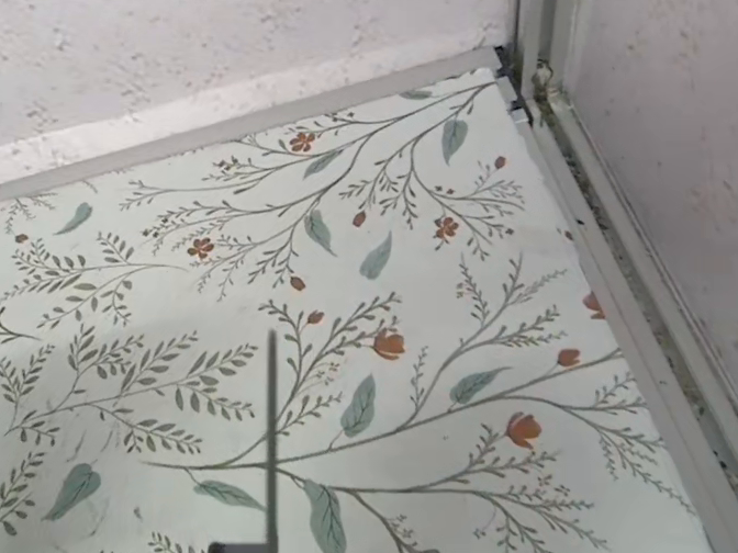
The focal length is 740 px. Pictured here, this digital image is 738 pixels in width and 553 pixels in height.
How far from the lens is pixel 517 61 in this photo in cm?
51.0

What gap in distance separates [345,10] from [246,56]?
72mm

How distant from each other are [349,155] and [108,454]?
216 millimetres

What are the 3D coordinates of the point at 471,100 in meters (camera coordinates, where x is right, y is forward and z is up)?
(0.061, 0.468, 0.104)

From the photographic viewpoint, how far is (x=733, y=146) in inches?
14.12

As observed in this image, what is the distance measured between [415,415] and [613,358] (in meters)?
0.097

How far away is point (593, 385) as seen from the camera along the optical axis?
1.202 ft

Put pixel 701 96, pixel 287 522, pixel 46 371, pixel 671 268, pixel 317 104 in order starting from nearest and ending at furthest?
pixel 287 522
pixel 701 96
pixel 46 371
pixel 671 268
pixel 317 104

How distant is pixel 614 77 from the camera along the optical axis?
455mm

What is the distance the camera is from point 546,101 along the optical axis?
524 millimetres

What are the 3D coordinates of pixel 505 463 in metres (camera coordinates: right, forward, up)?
(0.059, 0.352, -0.078)

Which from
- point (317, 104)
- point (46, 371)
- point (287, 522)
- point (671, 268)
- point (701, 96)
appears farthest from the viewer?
point (317, 104)

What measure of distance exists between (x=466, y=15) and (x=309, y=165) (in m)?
0.150

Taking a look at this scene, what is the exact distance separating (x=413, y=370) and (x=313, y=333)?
0.056 metres

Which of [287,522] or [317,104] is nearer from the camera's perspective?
[287,522]

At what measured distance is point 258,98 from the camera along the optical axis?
1.663 feet

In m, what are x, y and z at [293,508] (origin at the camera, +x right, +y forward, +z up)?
(-0.038, 0.349, -0.100)

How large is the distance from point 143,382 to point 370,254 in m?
0.142

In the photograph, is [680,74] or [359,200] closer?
[680,74]

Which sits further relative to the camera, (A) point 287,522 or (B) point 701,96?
(B) point 701,96

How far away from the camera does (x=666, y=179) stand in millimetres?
424

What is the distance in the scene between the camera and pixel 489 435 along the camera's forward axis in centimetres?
35.9

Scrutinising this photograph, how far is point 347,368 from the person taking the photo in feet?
1.256
